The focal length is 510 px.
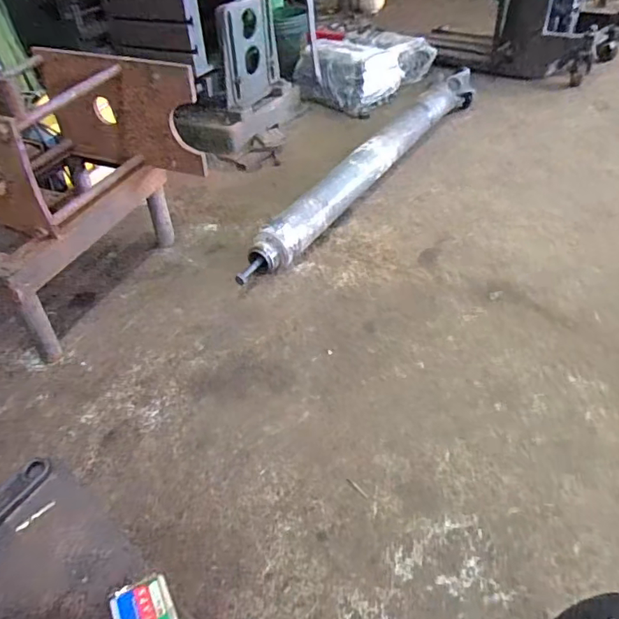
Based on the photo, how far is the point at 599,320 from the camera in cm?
132.6

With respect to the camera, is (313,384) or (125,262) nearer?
(313,384)

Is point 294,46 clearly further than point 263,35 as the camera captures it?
Yes

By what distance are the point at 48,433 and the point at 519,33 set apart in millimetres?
2554

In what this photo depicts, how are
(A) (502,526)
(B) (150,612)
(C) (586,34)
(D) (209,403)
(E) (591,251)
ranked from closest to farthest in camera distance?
1. (B) (150,612)
2. (A) (502,526)
3. (D) (209,403)
4. (E) (591,251)
5. (C) (586,34)

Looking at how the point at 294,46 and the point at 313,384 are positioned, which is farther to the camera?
the point at 294,46

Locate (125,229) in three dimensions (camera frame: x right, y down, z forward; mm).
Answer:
(-610, -265, 1623)

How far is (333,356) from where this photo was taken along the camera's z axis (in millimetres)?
1285

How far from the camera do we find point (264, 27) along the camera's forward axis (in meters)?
2.059

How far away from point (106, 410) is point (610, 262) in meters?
1.412

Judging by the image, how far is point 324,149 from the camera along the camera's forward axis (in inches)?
85.15

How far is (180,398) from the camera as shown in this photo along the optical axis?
1.178m

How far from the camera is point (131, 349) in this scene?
51.17 inches

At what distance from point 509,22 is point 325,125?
1.013m

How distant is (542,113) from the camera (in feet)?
7.187

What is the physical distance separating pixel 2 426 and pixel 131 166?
76.7 cm

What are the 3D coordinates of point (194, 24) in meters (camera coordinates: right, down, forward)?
(-0.419, -1.023, 1.787)

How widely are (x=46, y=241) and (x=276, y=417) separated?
27.54 inches

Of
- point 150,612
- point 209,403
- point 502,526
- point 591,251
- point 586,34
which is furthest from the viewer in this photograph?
point 586,34

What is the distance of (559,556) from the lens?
0.923m

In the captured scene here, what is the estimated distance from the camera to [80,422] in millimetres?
1121

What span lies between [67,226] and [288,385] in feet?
2.245

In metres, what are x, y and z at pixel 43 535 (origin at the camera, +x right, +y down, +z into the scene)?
(-0.318, 0.269, 0.578)
